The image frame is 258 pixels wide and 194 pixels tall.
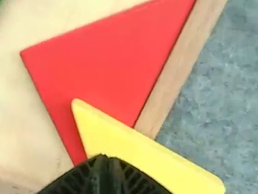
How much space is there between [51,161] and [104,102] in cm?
3.7

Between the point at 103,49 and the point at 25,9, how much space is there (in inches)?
1.24

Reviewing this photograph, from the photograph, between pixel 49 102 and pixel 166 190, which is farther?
pixel 49 102

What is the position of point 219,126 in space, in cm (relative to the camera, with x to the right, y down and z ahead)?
(3.7, 1.2, 13.2)

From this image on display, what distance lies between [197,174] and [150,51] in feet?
0.162

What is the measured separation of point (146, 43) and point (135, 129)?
0.034 meters

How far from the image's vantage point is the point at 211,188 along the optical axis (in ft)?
0.402

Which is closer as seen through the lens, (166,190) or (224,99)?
(166,190)

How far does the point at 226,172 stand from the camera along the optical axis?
0.138m

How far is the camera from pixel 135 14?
0.113 m

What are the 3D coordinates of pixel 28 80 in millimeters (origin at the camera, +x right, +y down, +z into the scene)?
(-39, -7, 126)

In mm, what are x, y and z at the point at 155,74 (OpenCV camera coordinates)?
(10, -8, 120)

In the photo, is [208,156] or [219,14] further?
[208,156]

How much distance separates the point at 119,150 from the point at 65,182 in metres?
0.024

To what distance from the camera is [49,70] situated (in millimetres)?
120

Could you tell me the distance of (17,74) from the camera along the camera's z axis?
4.92 inches

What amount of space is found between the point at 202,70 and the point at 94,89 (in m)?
0.042

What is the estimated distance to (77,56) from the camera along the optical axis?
0.387 ft

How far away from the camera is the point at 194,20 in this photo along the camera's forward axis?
0.113 meters

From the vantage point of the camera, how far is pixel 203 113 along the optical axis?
0.427 feet

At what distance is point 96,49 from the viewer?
0.385 feet
